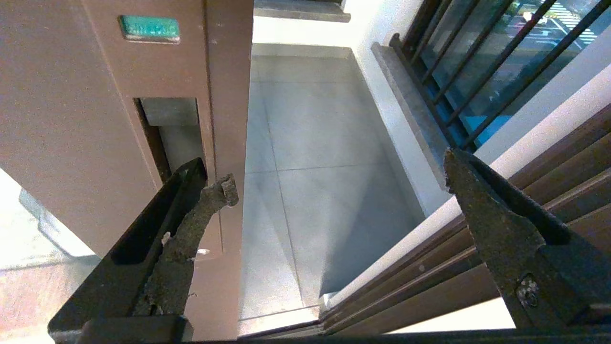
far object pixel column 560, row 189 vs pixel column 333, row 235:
pixel column 333, row 235
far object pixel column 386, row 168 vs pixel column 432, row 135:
pixel column 386, row 168
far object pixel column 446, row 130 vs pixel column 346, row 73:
pixel column 346, row 73
